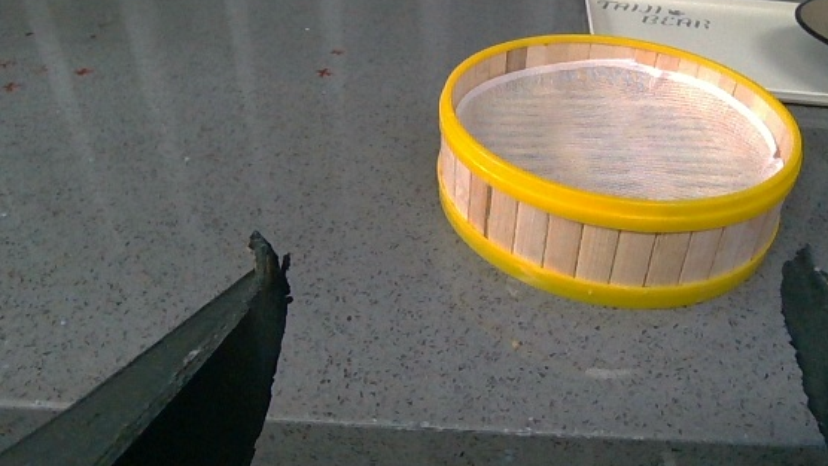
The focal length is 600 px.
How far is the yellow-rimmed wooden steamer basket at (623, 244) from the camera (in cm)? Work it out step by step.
Actual size ≈ 17.7 cm
Edges: (443, 140), (782, 202)
Size in the image = √((782 - 443)² + (202 - 140)²) = 345 px
Distance from the camera = focal length · actual size / size in the image = 600 · 17.7 / 345 = 30.8 cm
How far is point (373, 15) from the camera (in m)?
0.678
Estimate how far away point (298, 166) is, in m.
0.405
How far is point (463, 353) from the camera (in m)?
0.275
